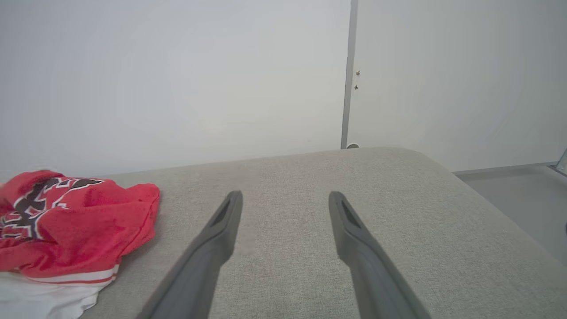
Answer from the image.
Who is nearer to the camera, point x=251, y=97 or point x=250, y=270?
point x=250, y=270
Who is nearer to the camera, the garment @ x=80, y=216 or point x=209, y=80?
garment @ x=80, y=216
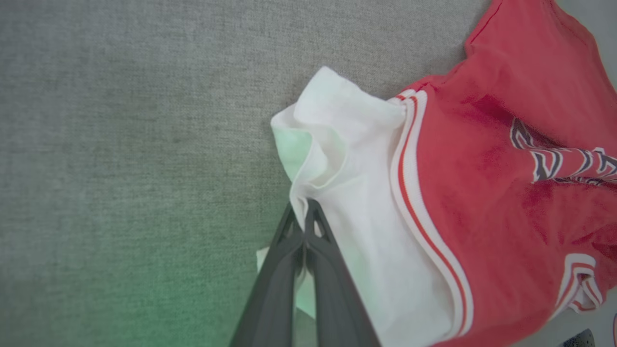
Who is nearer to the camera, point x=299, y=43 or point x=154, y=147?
point x=154, y=147
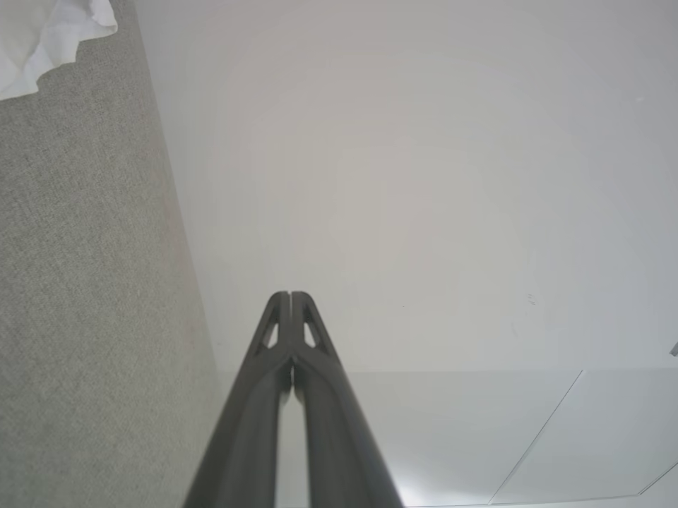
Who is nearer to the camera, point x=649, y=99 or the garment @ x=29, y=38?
garment @ x=29, y=38
